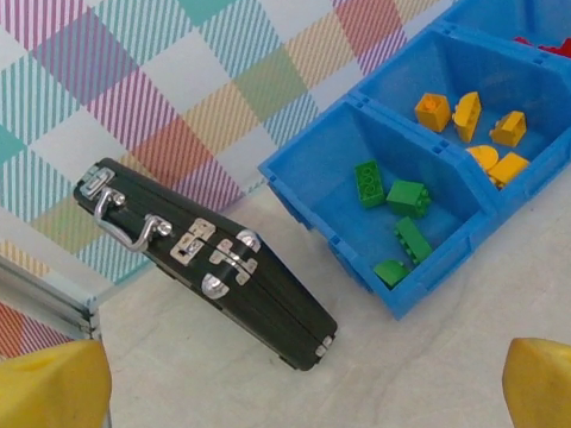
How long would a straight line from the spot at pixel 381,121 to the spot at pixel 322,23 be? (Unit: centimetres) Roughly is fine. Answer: 20 cm
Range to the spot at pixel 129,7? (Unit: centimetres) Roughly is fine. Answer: 54 cm
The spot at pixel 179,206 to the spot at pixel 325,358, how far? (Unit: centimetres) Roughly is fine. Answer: 24 cm
